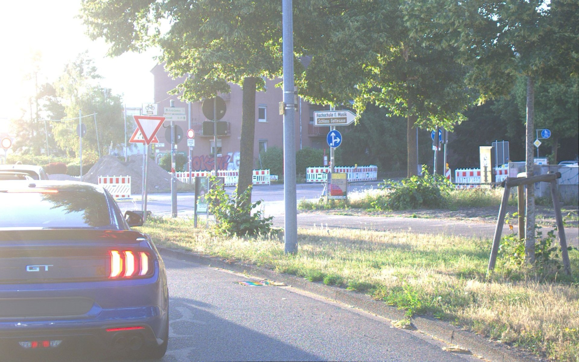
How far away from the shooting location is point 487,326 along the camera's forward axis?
28.7ft

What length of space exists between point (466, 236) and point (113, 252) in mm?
13214

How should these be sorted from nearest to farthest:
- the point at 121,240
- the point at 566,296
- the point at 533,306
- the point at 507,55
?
1. the point at 121,240
2. the point at 533,306
3. the point at 566,296
4. the point at 507,55

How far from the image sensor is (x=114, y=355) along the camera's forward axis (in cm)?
690

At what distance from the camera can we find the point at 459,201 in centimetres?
3174

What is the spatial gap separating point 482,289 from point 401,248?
5.69m

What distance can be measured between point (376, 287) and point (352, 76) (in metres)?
7.64

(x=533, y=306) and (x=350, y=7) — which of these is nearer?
(x=533, y=306)

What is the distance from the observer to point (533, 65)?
1161cm

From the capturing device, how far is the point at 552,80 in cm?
1187

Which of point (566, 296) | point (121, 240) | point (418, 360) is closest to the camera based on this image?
point (121, 240)

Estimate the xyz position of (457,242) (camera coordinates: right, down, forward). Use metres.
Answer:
(2.88, 1.09, 17.55)

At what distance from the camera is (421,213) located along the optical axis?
27390 millimetres

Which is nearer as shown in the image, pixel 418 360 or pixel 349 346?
pixel 418 360

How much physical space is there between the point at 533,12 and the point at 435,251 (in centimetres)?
517

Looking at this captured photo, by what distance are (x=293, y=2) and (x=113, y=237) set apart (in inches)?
388

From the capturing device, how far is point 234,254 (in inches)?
617

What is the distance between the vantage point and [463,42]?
473 inches

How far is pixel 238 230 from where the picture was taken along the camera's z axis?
2075 cm

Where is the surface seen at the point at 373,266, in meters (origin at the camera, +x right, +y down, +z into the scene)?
(1.12, 1.16, 13.44)

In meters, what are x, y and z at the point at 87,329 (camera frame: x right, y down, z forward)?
(-1.28, 0.97, 6.60)

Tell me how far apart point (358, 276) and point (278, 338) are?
145 inches

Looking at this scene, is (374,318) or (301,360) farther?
(374,318)
